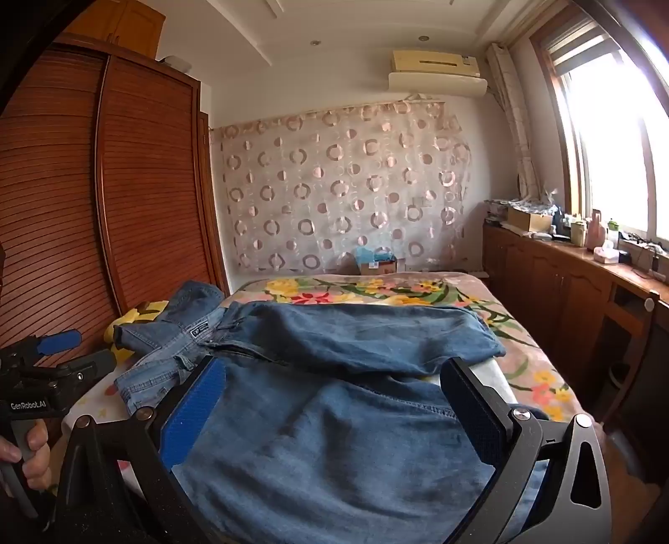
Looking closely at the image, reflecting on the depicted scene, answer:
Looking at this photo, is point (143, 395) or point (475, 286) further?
point (475, 286)

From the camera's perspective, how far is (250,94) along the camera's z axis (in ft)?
3.009

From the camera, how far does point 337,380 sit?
17.2 centimetres

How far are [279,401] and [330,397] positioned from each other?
0.035 metres

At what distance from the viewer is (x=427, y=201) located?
1.003 metres

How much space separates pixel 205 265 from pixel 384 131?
2.818ft

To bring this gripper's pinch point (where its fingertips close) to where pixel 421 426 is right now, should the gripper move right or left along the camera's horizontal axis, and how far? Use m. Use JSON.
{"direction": "right", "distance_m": 0.051}

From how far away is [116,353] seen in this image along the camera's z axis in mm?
238

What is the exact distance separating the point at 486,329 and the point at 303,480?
8.22 inches

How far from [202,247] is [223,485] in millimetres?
743

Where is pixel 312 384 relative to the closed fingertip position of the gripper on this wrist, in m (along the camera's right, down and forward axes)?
(-0.014, 0.032, 0.043)

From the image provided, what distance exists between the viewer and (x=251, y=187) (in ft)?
3.452

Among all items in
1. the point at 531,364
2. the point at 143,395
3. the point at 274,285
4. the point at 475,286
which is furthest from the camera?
the point at 274,285

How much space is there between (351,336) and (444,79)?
1099 millimetres

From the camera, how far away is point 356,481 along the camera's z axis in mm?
100

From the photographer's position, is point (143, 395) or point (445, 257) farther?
point (445, 257)

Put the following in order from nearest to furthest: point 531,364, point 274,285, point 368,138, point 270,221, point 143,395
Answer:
1. point 143,395
2. point 531,364
3. point 274,285
4. point 368,138
5. point 270,221

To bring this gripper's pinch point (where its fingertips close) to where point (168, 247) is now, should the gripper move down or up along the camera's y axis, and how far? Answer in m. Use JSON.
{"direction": "up", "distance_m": 0.137}

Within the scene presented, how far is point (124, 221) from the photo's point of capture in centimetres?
41.6

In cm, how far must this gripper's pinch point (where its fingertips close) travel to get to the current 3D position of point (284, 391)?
6.3

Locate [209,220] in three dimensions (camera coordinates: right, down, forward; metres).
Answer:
(-0.393, -0.211, 0.752)

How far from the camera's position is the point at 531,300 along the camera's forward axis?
2.273 feet

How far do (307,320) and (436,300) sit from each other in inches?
17.49

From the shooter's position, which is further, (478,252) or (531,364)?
(478,252)

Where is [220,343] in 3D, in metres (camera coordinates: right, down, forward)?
(-0.105, 0.054, 0.227)

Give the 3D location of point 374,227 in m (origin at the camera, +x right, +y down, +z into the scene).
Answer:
(0.176, -0.245, 1.060)

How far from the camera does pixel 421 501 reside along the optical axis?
85mm
